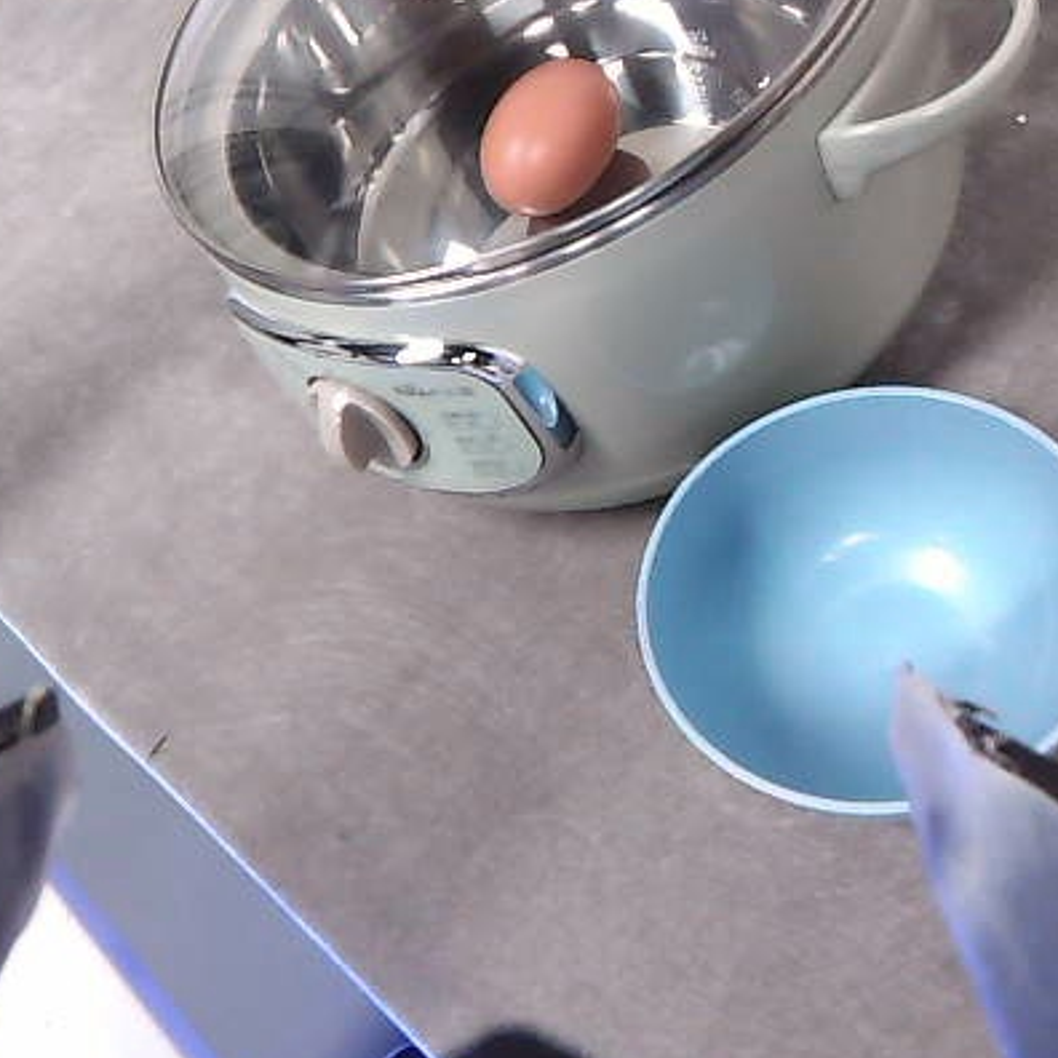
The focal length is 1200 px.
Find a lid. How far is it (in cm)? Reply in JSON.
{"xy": [327, 94], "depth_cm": 45.4}
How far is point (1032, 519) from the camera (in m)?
0.328
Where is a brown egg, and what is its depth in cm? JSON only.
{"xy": [554, 126], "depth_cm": 40.1}
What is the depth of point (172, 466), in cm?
52.2
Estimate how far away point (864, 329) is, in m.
0.365
